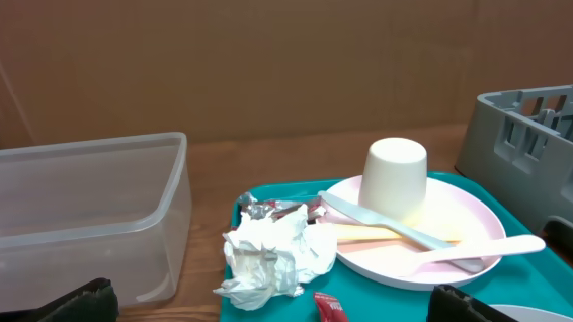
Were the photo reflected across its vertical midline, where would the white cup end up, right or left?
left
If the hand sits mid-frame, which side of it, right or left, has less room to spare because of the white cup?
right
To bring the pinkish plate at pixel x=460, y=219 to the middle of the view, should the image content be dragged right or left?
left
